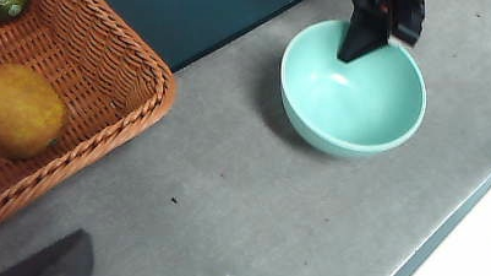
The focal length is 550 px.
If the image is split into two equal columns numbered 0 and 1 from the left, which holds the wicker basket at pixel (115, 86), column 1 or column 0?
Column 0.

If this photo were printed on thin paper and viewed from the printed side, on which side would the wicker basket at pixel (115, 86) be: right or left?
Left.

